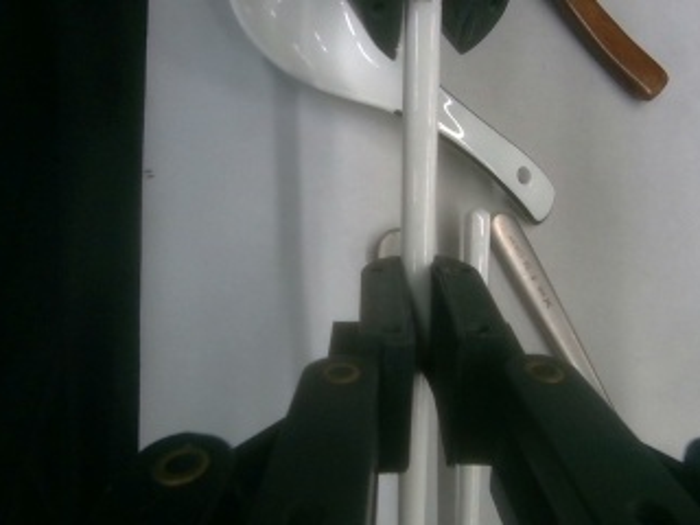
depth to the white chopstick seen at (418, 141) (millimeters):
85
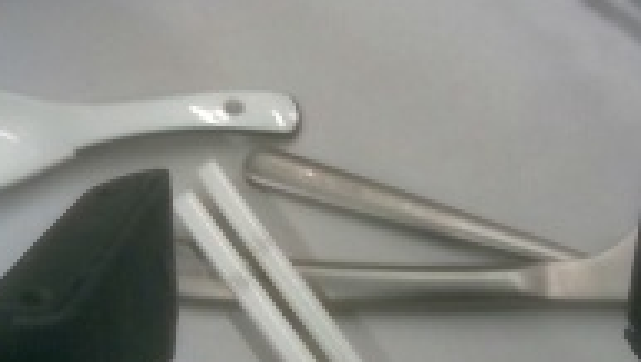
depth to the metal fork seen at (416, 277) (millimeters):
195
